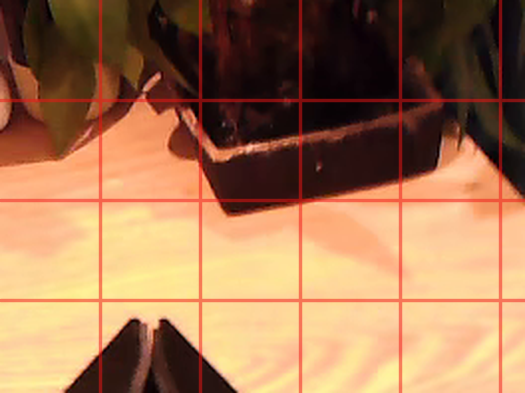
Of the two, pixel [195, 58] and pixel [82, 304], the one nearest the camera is pixel [82, 304].
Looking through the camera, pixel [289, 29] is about 49.7 centimetres away.
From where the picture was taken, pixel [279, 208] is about 46.8 centimetres away.
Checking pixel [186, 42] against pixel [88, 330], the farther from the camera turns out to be pixel [186, 42].
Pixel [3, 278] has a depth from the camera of 43.5 centimetres.
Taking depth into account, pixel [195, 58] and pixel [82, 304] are 15.0 centimetres apart.
